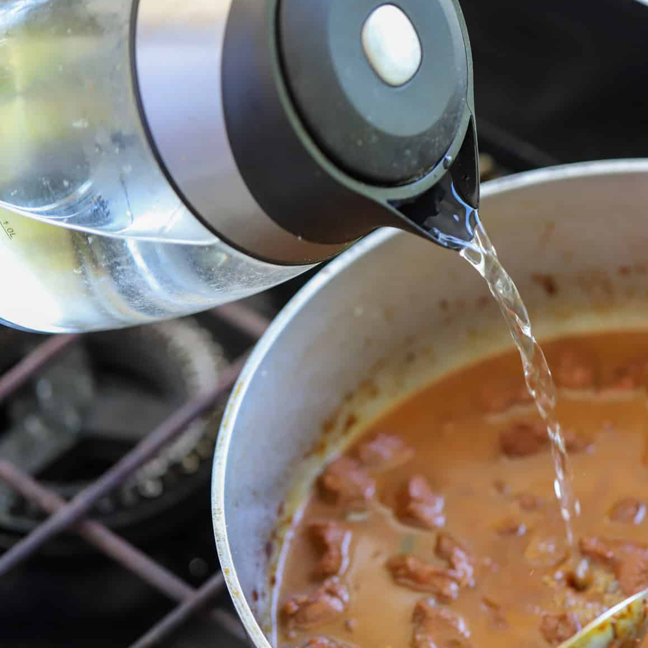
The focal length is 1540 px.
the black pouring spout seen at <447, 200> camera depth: 21.8 in.
